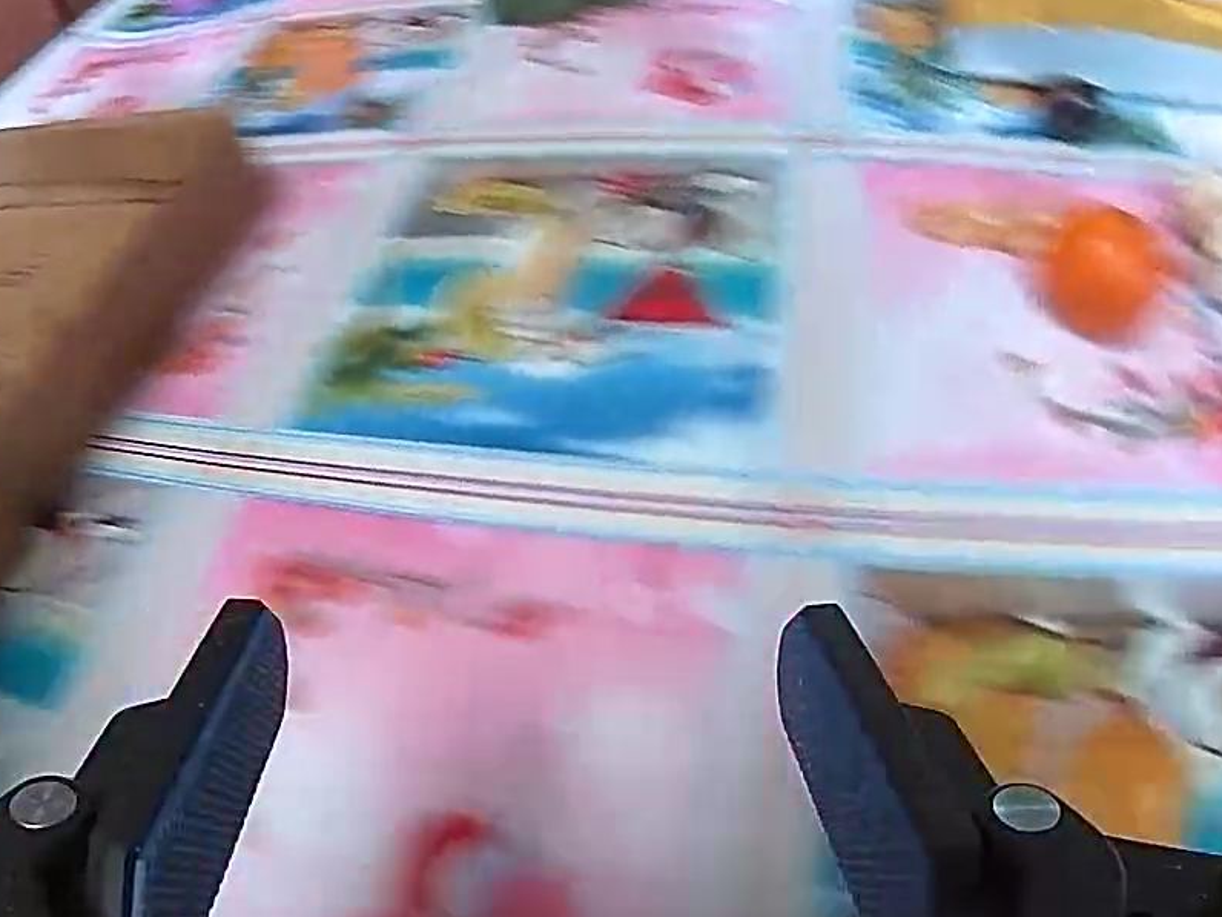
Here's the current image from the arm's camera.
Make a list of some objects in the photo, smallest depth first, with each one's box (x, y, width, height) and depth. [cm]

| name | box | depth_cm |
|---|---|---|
| orange fruit | [1039, 204, 131, 139] | 20.0 |
| small black object | [1039, 77, 69, 67] | 27.0 |

